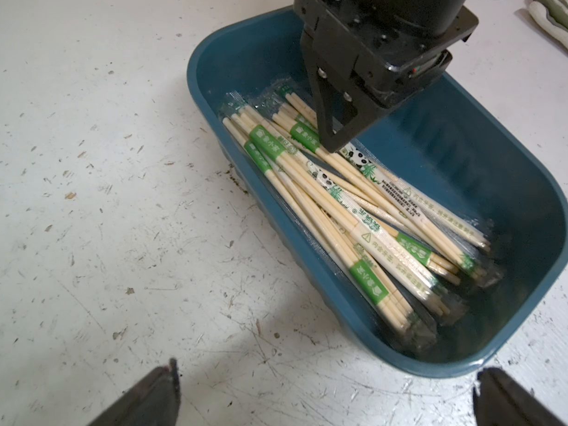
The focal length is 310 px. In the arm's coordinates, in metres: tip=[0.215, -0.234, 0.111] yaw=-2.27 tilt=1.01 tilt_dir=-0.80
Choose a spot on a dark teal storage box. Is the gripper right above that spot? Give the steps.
Dark teal storage box: pixel (448, 149)
Where the gripper would land: (301, 392)
Error right in the picture ≈ 0.113 m
Error up in the picture ≈ 0.164 m
Picture right, in the arm's axes = (cos(yaw), sin(yaw)) = (cos(-2.27), sin(-2.27)) = (-0.644, -0.765)
Picture up, in the arm's axes = (-sin(yaw), cos(yaw)) = (0.765, -0.644)
Move = error right × picture right + error up × picture up = 0.113 × (-0.644, -0.765) + 0.164 × (0.765, -0.644) = (0.053, -0.192) m
Goal = tip + move = (0.215, -0.234) + (0.053, -0.192) = (0.268, -0.426) m
Length of the move = √(0.053² + (-0.192)²) = 0.199 m
Lined up (within 0.02 m)? 0.199 ≥ 0.02, so no
